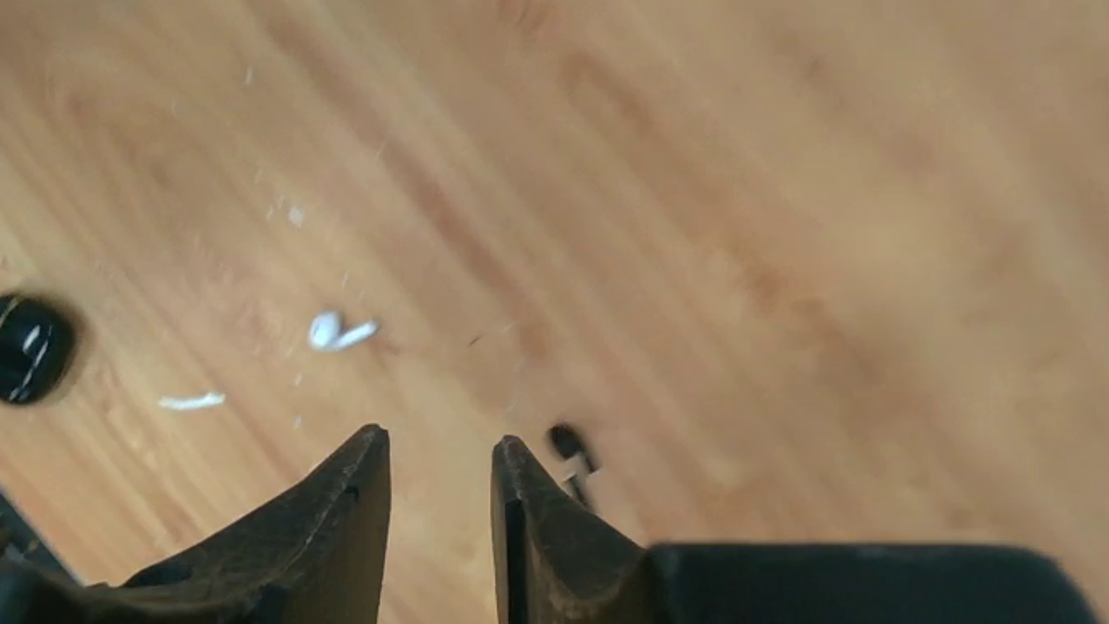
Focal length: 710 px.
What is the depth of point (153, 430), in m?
0.357
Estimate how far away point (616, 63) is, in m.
0.329
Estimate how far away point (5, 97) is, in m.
0.345
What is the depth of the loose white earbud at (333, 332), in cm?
35.5
